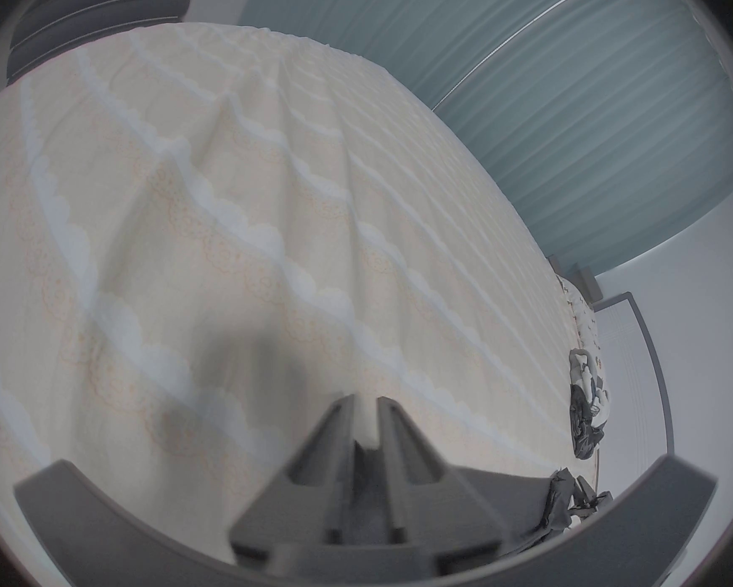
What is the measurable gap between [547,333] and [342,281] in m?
0.56

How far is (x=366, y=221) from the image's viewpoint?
0.563ft

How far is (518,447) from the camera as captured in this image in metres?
0.20

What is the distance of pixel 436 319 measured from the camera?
0.594ft

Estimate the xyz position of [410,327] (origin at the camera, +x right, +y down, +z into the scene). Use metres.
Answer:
(0.032, 0.025, 0.158)

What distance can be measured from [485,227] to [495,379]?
310 mm

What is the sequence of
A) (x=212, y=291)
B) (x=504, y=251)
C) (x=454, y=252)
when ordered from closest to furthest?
1. (x=212, y=291)
2. (x=454, y=252)
3. (x=504, y=251)

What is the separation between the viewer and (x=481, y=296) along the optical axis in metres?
0.25

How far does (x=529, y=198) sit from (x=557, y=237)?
38.7 cm

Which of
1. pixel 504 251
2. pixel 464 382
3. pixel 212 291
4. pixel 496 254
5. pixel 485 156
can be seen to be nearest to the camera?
pixel 212 291

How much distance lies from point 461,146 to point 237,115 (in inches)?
36.15

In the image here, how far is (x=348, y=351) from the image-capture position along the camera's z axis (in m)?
0.12

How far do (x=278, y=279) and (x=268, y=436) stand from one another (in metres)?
0.08

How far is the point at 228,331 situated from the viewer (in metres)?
0.09

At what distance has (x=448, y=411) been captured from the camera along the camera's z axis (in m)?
0.15

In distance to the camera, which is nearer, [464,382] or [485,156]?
[464,382]

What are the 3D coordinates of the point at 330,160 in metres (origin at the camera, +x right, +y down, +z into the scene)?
(-0.031, -0.116, 0.171)

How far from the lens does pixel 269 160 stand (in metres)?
0.13

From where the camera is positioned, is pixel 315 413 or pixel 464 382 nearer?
pixel 315 413

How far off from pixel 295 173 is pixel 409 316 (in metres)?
0.14

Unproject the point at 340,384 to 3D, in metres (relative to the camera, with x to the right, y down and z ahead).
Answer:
(-0.014, 0.047, 0.108)

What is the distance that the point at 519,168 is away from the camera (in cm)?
101.5

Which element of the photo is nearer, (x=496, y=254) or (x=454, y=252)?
(x=454, y=252)
